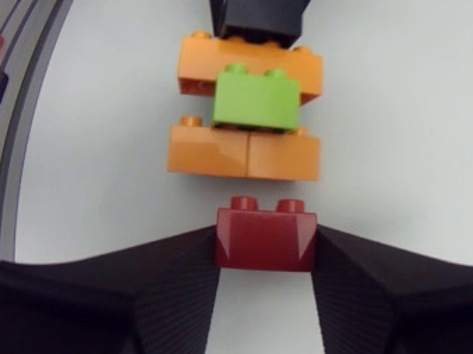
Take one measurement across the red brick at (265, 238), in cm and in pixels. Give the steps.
Actual span ≈ 2.1 cm
Opposite edges: (264, 269), (267, 209)
Span in pixels = √((267 − 264)² + (269 − 209)²) = 60 px
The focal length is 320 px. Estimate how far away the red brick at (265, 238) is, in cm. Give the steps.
Depth = focal length × actual span ÷ span in pixels = 320 × 2.1 ÷ 60 = 11.2 cm
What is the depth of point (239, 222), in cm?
10.4
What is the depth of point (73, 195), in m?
0.172
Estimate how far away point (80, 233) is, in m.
0.160
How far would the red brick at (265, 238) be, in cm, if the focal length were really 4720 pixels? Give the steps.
Depth = focal length × actual span ÷ span in pixels = 4720 × 2.1 ÷ 60 = 165.2 cm
